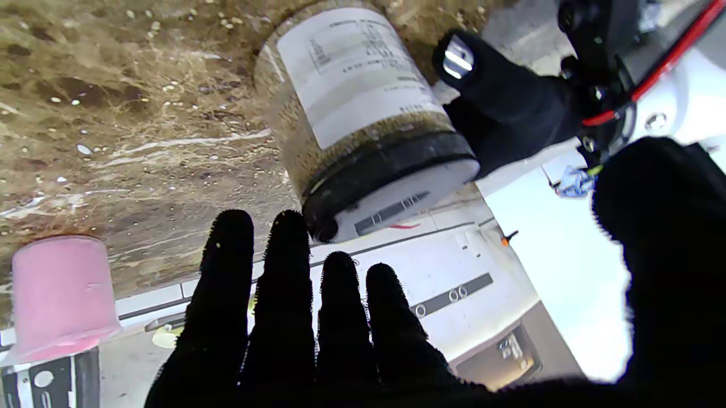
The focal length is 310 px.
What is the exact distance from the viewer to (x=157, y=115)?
164mm

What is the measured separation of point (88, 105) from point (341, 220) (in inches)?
5.14

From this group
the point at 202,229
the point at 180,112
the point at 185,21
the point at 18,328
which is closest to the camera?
the point at 185,21

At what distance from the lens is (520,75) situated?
5.77 inches

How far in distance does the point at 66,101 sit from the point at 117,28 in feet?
0.155

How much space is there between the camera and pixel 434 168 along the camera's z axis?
0.410 feet

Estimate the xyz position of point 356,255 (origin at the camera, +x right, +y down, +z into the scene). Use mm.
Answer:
(9, 126, 736)

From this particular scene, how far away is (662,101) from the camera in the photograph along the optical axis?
6.85 inches

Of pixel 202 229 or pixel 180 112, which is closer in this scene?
pixel 180 112

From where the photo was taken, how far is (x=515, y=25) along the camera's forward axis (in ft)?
0.706

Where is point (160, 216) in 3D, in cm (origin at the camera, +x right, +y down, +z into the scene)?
(-16.6, 1.2, 26.8)

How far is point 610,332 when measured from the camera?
100.8 centimetres

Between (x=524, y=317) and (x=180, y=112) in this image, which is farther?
(x=524, y=317)

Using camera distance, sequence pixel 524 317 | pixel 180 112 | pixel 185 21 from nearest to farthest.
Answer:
pixel 185 21 → pixel 180 112 → pixel 524 317

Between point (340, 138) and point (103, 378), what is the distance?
604 millimetres

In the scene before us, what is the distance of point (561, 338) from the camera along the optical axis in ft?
3.148

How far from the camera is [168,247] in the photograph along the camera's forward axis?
0.337 meters

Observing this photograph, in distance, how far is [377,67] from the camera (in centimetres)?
13.4

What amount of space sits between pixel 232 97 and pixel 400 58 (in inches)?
3.73

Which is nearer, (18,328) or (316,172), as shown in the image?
(316,172)

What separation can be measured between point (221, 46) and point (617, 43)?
208 mm

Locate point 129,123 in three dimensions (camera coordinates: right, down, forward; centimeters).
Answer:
(-11.8, -4.2, 16.2)

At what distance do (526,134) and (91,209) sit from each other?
0.290 m
